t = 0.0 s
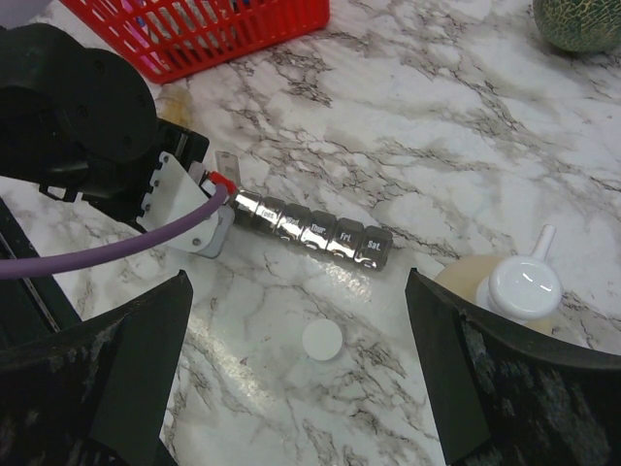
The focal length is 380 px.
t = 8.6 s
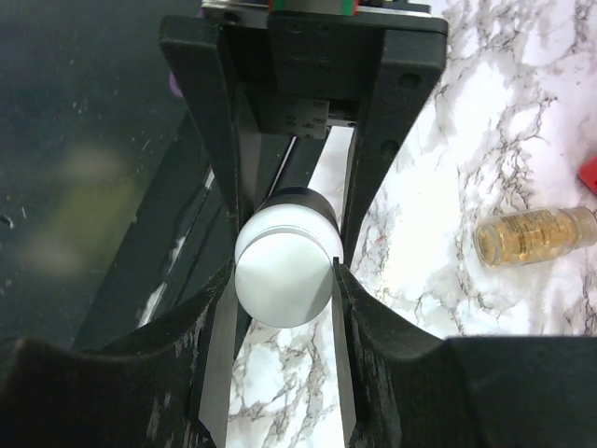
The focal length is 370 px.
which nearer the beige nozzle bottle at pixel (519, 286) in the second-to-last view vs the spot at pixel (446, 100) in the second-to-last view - the beige nozzle bottle at pixel (519, 286) in the second-to-last view
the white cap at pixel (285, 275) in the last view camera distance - 14.1 cm
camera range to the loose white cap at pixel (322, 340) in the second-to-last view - 35.6 cm
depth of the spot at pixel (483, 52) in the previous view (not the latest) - 43.8 cm
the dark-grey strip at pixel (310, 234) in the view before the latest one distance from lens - 37.9 cm
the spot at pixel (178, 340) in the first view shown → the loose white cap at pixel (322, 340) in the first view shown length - 23.5 cm
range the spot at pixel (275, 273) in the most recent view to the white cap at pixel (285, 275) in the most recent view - 0.4 cm
